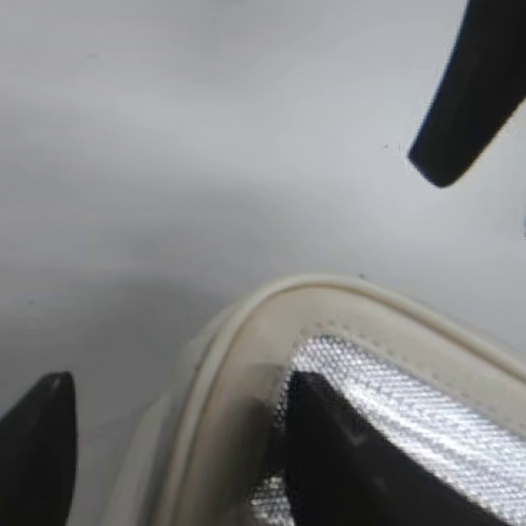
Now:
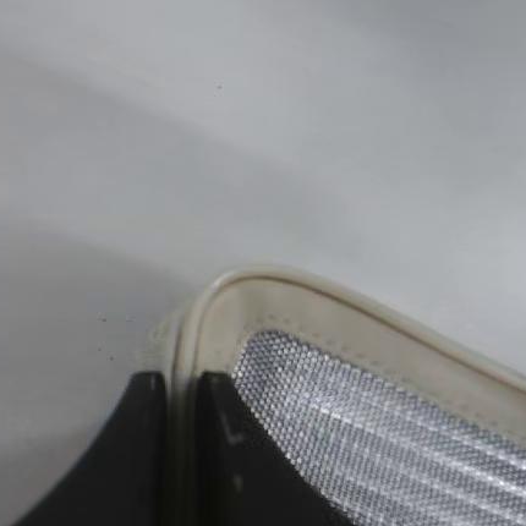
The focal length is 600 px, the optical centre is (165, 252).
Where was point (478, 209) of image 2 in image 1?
[363, 112]
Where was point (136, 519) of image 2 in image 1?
on the gripper
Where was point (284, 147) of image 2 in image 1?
[166, 102]
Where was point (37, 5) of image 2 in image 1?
out of view
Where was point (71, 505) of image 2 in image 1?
on the gripper
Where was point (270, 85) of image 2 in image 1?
[139, 46]
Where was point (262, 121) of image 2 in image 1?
[139, 83]
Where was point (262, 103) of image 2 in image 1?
[135, 66]
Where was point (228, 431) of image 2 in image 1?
on the gripper
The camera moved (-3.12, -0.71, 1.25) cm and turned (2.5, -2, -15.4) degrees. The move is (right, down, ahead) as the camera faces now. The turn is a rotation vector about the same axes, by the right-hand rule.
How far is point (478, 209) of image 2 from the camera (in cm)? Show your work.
Same point in image 1: (363, 112)
Lens distortion: small
Corrected for the turn = (363, 112) rotated by (-2.5, 2, 15.4) degrees = (412, 198)
Disparity in x = 412 - 478 = -66 px
Pixels from centre = 412 - 165 = 247 px
Depth = (focal length × move right - pixels from centre × move ahead) / disparity = (600 × (-3.12) - 247 × 1.25) / (-66) = (-1872 - 308.75) / (-66) = -2180.75 / (-66) = 33.0 cm
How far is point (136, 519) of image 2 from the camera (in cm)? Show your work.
Same point in image 1: it moves with the camera, so can't triangulate
Depth ≈ 7.1 cm
